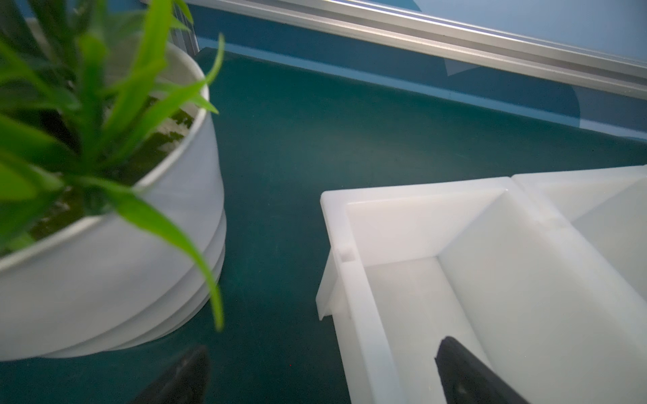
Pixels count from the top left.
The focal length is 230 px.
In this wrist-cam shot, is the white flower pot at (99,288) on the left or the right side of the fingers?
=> Left.
